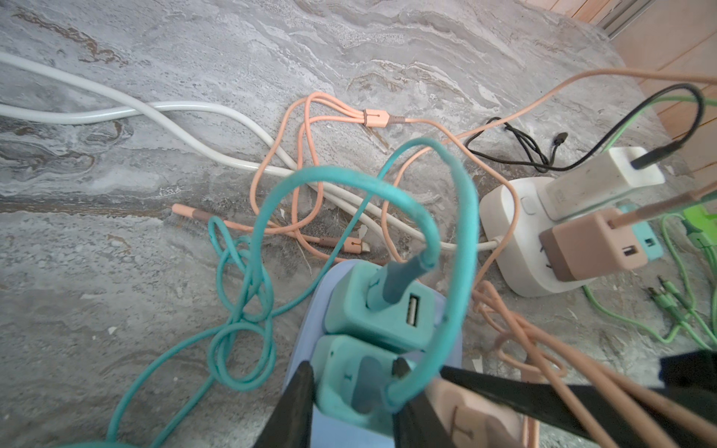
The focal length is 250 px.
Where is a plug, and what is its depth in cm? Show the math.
Pixel: (588, 249)
Opposite edges: (582, 216), (602, 275)
Apparent size = √((602 - 582)² + (275 - 216)²) = 62 px
Actual size ≈ 4.3 cm
Depth = focal length × actual size / apparent size = 250 × 4.3 / 62 = 17.3 cm
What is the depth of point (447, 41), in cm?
32.6
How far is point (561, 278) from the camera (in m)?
0.20
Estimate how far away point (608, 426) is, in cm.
7.7
